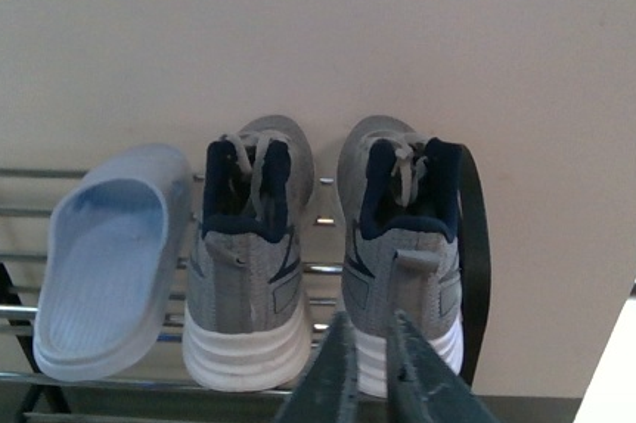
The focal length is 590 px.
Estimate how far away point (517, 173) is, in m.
0.582
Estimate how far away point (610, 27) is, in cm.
49.5
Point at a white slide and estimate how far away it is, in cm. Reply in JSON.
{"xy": [117, 227], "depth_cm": 46.5}
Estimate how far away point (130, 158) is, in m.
0.477
